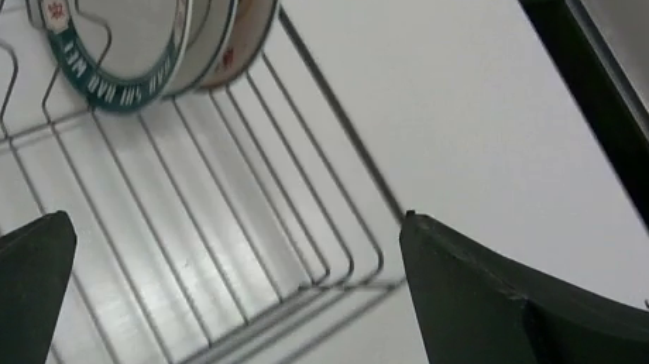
From the jaws, how far left or right is the white plate at (114, 4) in metres?
Answer: left: 0.093
Determine the axial distance between the fingertips and the white plate at (114, 4). Answer in metres. Just the number.
Answer: 0.253
